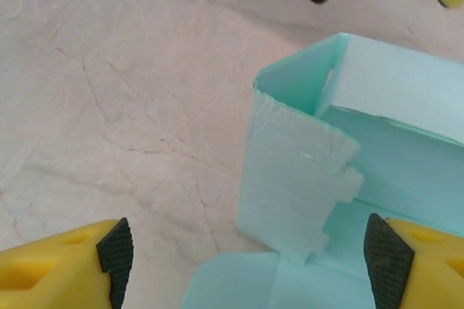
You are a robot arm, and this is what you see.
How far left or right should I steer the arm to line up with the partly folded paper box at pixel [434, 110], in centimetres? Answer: 5.6 cm to the right
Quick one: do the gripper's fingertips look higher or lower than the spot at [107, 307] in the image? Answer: higher
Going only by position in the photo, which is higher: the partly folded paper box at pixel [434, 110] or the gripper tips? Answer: the partly folded paper box at pixel [434, 110]
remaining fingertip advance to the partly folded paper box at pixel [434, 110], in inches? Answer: 1.2 in
